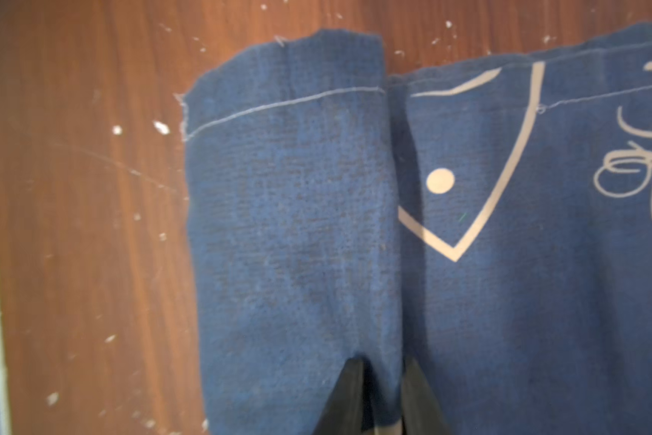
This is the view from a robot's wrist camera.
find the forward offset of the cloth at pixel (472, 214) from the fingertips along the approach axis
38 mm.
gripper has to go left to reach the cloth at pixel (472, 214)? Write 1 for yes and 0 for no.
0
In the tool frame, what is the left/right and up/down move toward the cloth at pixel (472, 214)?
41 mm right; 43 mm up.
